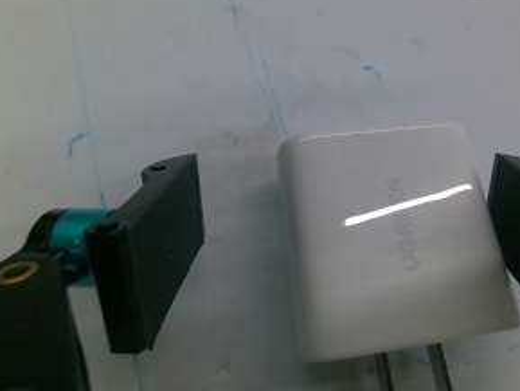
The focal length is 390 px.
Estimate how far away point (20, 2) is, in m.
0.127
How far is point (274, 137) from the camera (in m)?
0.118
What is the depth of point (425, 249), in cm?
8.8
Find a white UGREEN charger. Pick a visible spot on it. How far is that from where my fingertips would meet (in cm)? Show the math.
Where the fingertips would meet: at (343, 200), depth ≈ 11.4 cm
White UGREEN charger: at (400, 285), depth ≈ 8.5 cm
Forward = object depth − fingertip depth = 8.5 − 11.4 = -2.9 cm
Right of the fingertips ≈ 1.0 cm
Down from the fingertips ≈ 1.7 cm
Total distance = √(forward² + right² + down²) = √((-2.9)² + 1.0² + 1.7²) = 3.5 cm
